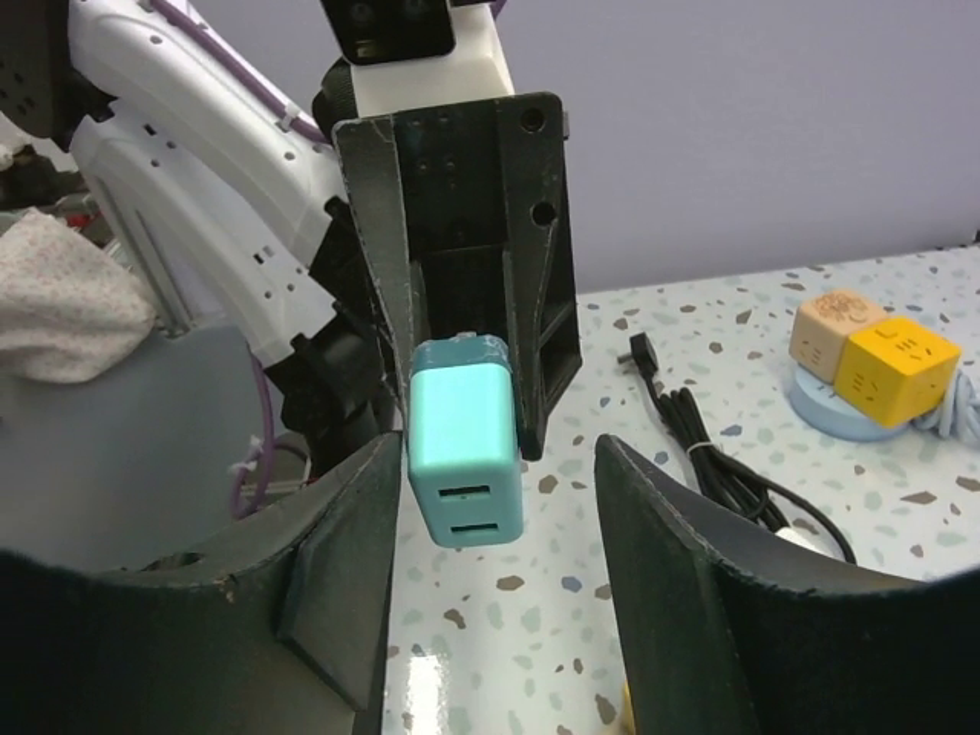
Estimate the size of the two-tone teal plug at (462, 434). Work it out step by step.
Physical size ≈ 5.5 cm
Opposite edges: (456, 338), (469, 546)
Size in pixels = √((469 - 456)² + (546 - 338)²) = 208 px
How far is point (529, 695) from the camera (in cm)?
38.6
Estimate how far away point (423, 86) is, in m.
0.220
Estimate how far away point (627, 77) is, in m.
0.635
